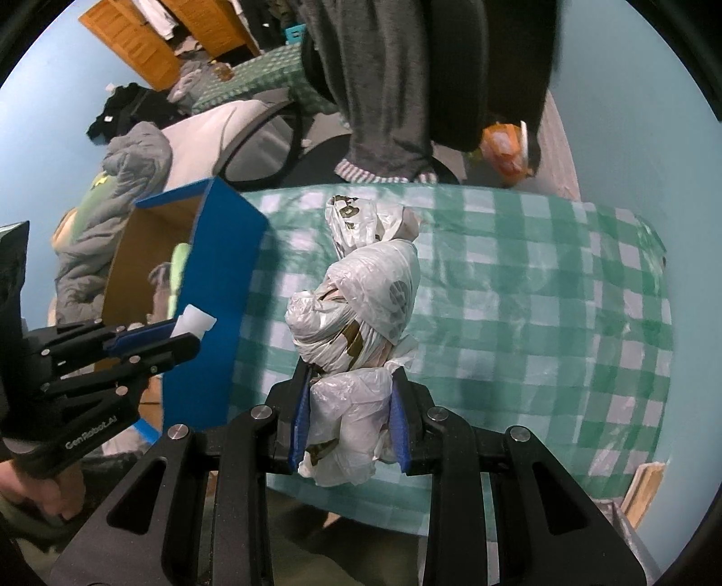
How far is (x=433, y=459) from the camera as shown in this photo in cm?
6.3

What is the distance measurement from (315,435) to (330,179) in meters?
0.642

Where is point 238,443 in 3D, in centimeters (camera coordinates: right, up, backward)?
(-2.9, -4.0, -6.2)

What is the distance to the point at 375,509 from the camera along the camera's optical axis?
0.229 m

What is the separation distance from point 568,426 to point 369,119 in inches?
25.78

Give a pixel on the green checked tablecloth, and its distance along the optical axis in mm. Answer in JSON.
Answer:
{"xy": [541, 293], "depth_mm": 236}

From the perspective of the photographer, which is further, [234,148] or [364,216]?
[234,148]

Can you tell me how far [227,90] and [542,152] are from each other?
1.752 meters

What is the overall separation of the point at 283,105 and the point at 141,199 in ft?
2.572

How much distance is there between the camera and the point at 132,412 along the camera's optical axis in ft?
0.313

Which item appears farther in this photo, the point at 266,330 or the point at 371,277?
the point at 266,330

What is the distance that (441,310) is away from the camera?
0.268 meters

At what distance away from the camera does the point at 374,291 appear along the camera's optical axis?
9.6 centimetres

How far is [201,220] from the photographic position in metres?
0.258

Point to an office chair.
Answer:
[253,140]

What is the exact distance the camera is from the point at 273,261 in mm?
349

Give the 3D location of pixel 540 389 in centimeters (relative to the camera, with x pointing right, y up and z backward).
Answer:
(18.6, -9.4, -21.2)

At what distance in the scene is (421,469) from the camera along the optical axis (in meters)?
0.064

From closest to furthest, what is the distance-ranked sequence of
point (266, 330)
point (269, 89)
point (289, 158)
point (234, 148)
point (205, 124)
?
point (266, 330) → point (234, 148) → point (289, 158) → point (205, 124) → point (269, 89)
